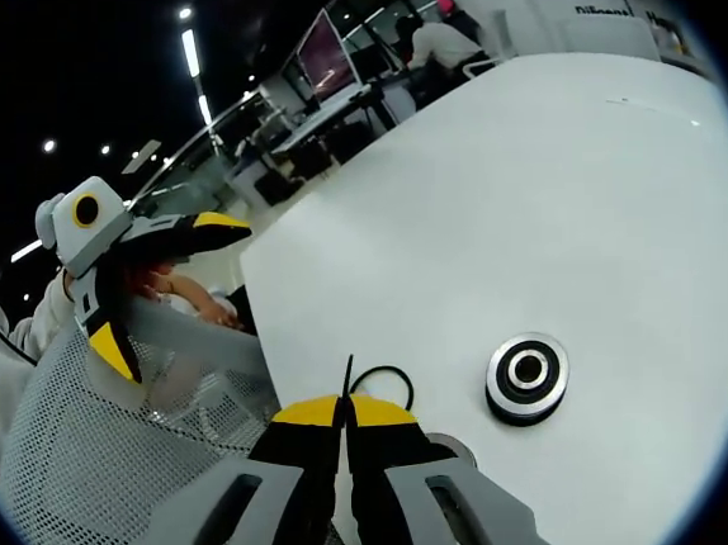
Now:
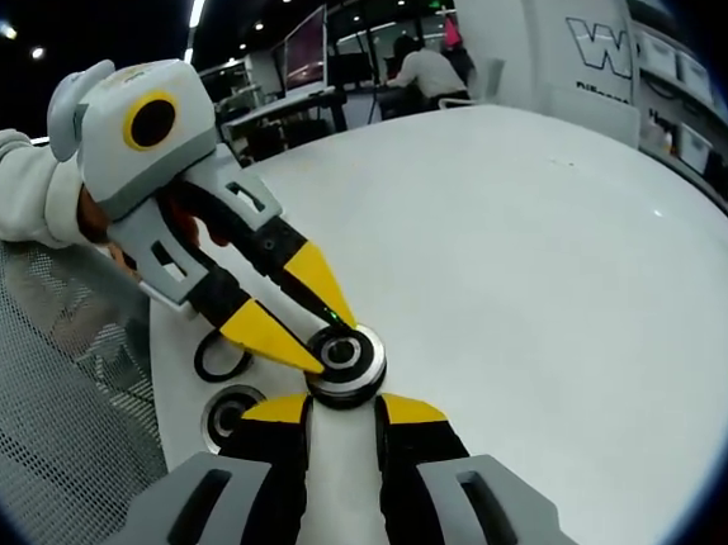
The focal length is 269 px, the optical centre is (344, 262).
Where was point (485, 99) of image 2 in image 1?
[503, 54]
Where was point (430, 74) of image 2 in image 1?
[443, 45]
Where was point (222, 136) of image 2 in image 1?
[266, 165]
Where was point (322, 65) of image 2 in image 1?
[348, 66]
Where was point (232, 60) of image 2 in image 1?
[247, 93]
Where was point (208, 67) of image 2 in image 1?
[227, 108]
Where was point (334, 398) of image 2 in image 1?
[528, 416]
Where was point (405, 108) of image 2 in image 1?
[434, 86]
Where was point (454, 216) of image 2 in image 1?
[558, 185]
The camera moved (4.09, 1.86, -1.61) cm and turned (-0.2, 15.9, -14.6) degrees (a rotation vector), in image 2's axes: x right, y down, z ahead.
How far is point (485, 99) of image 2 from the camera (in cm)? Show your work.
In image 1: (503, 54)
Lens distortion: too large to triangulate
Depth: about 148.6 cm
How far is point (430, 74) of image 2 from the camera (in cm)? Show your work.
In image 1: (443, 45)
Lens distortion: too large to triangulate
Depth: about 155.4 cm
